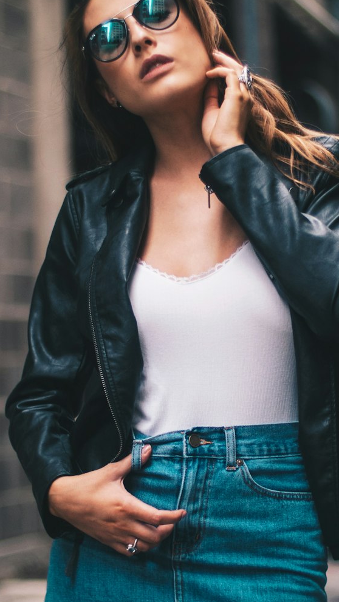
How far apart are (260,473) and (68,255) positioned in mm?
562

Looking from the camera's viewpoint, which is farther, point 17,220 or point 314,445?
point 17,220

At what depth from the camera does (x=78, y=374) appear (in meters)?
1.99

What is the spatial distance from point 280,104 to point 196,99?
174 millimetres

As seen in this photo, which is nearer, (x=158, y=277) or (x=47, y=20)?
(x=158, y=277)

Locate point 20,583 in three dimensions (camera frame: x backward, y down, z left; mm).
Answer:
(-6211, 1585, 832)

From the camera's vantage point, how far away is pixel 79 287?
1947mm

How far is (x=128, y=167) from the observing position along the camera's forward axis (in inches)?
80.5

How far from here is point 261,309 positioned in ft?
5.94

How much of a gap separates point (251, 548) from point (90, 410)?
0.37m

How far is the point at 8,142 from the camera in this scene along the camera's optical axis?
662cm

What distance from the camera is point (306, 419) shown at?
178cm

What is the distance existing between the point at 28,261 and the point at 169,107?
15.9ft

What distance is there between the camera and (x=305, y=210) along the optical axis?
188cm

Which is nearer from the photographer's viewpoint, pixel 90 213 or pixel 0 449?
pixel 90 213

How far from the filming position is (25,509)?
21.4 feet

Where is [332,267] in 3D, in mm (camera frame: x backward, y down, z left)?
(-1714, -52, -253)

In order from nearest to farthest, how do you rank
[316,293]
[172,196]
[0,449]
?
[316,293] → [172,196] → [0,449]

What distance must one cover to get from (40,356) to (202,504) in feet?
1.43

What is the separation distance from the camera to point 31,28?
6.90 m

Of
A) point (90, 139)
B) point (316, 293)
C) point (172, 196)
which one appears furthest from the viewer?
point (90, 139)

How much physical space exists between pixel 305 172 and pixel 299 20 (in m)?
8.76

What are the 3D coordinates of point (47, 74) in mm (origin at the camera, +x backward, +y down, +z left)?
(-6980, -1409, 757)
